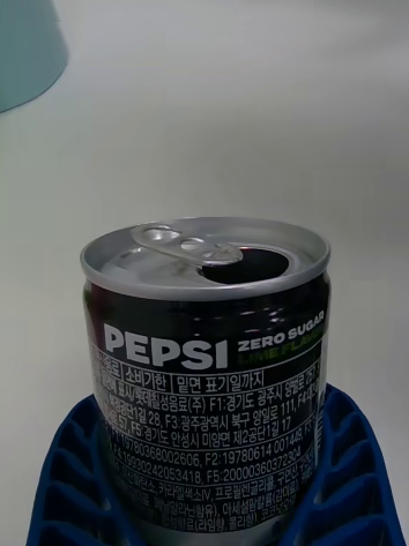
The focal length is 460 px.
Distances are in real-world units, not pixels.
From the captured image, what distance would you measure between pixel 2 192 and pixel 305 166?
0.754 feet

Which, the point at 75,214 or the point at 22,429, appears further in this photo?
the point at 75,214

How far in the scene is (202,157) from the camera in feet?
1.135

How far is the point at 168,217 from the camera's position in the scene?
31.9 cm

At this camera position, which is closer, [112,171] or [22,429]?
[22,429]

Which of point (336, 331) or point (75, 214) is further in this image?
point (75, 214)

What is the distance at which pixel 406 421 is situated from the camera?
0.780 feet

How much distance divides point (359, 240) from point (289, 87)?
0.539 ft

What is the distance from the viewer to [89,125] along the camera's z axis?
377 millimetres

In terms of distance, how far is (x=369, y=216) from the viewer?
0.991 feet

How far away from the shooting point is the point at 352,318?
267 mm

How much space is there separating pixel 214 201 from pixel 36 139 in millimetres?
166

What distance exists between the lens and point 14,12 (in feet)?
1.110

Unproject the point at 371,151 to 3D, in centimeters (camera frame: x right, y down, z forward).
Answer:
(12.5, -9.1, 33.1)

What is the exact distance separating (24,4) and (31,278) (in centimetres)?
21.8

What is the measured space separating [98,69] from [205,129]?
0.441 ft

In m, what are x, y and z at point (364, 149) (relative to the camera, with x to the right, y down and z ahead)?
(0.121, -0.093, 0.333)

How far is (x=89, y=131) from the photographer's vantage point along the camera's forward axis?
14.70 inches

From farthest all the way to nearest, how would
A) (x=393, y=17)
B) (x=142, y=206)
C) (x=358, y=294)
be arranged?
(x=393, y=17), (x=142, y=206), (x=358, y=294)

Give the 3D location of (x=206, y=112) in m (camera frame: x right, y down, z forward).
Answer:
(0.001, -0.134, 0.371)

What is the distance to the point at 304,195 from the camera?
1.036 ft

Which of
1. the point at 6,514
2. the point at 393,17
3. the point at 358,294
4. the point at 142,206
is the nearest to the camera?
the point at 6,514

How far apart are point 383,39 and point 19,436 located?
42.9cm
